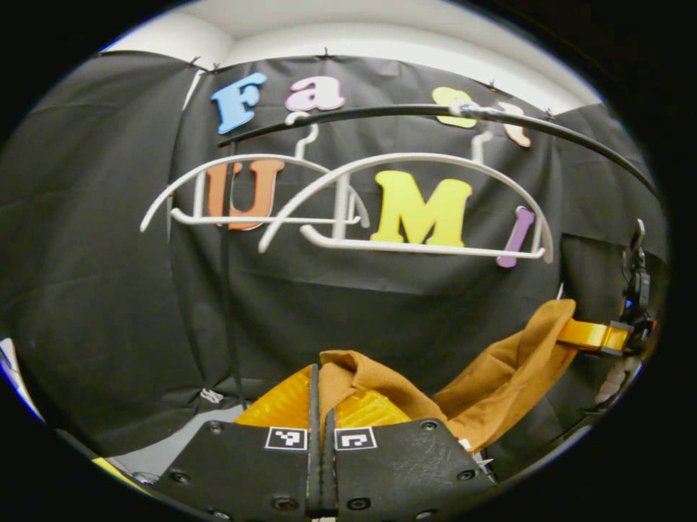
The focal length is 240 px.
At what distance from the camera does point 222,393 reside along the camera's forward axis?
919mm

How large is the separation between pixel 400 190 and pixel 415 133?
9.85 inches

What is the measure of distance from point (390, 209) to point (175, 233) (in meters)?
0.826

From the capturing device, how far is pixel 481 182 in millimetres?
676

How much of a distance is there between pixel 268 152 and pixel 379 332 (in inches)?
32.83

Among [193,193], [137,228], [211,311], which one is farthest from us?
[211,311]

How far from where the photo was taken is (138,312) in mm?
591

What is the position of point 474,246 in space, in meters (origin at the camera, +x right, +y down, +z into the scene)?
(0.437, -0.060, 0.727)

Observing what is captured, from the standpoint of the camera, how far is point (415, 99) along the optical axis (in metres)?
0.631

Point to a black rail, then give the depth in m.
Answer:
[411, 110], 0.196 m

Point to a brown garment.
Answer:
[491,384]

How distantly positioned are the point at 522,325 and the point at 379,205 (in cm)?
85.1

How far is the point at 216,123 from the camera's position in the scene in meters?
0.662

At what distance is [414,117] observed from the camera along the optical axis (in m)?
0.650

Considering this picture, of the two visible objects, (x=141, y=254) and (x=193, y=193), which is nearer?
(x=141, y=254)

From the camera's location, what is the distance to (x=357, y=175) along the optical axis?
70.8 centimetres

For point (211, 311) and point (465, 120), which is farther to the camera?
point (211, 311)

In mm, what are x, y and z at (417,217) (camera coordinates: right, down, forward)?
(227, -162, 729)

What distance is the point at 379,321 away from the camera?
2.651 feet
